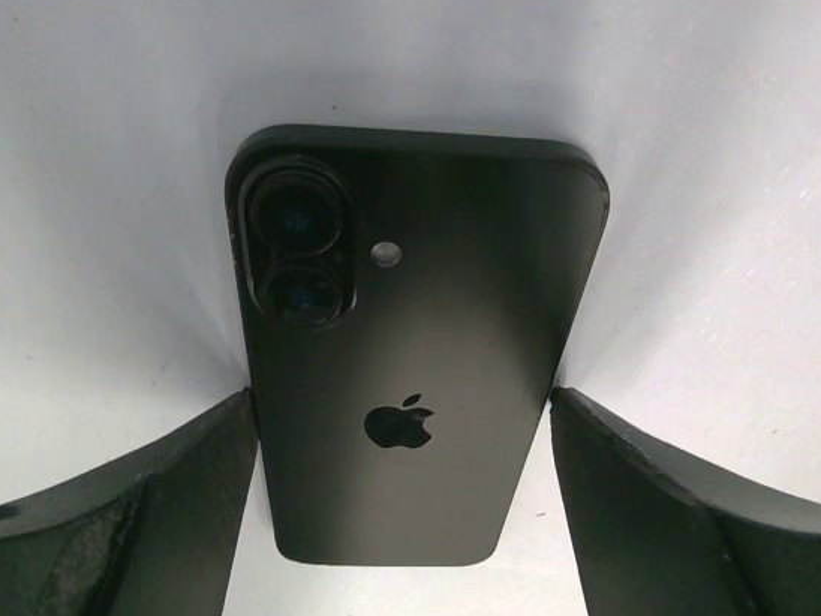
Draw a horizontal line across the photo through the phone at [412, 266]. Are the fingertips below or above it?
Below.

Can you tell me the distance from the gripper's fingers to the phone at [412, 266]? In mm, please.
46 mm.

